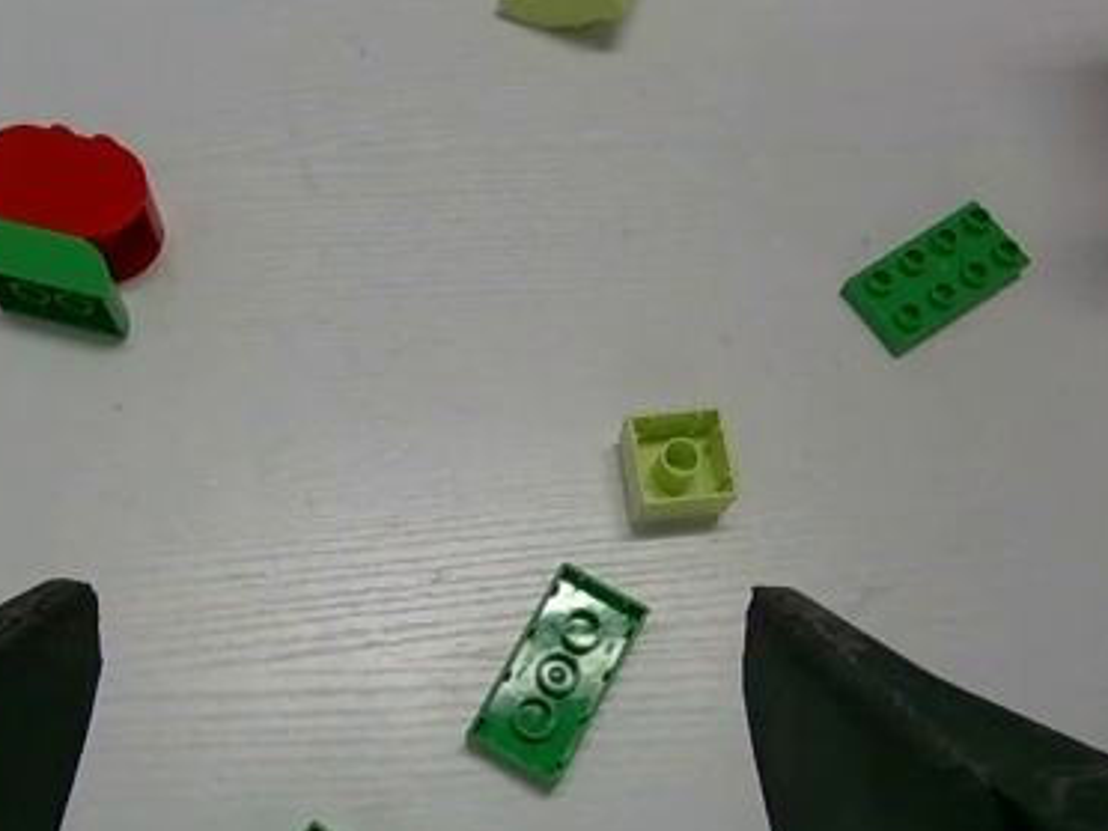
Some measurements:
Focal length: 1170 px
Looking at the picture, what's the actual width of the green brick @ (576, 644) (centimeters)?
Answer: 3.2 centimeters.
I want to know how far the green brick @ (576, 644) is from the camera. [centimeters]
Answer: 37.0 centimeters.
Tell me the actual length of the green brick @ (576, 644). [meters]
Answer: 0.066 meters.
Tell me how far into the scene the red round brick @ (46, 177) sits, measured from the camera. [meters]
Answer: 0.396 meters.
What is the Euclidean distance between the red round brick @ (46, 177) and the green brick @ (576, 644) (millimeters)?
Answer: 237 millimeters.
